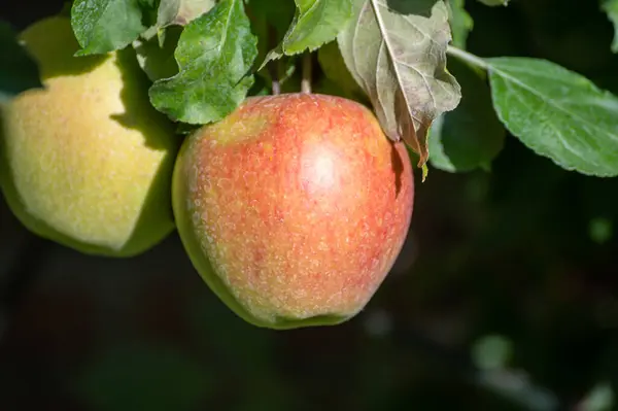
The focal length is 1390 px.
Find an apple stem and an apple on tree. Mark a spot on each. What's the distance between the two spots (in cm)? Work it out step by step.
Apple stem: at (273, 64), depth ≈ 45.0 cm
Apple on tree: at (293, 208), depth ≈ 41.8 cm
Difference in the image plane ≈ 4.7 cm
Depth difference = 45.0 − 41.8 = 3.2 cm
Distance = √(difference in the image plane² + depth difference²) = √(4.7² + 3.2²) = 5.7 cm
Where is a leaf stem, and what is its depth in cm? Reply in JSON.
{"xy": [467, 57], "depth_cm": 46.7}
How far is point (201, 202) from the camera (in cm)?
42.9
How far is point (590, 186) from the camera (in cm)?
59.7
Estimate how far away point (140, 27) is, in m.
0.43
